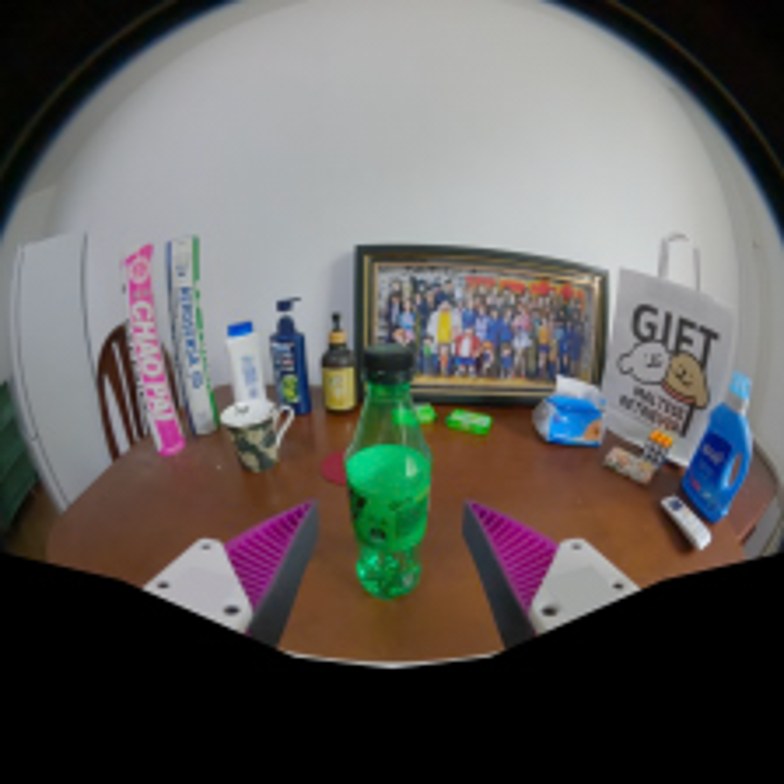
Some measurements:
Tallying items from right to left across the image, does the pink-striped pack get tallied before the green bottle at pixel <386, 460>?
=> no
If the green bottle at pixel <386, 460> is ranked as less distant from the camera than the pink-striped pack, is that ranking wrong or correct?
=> correct
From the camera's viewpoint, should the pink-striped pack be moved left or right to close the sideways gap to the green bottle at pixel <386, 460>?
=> right
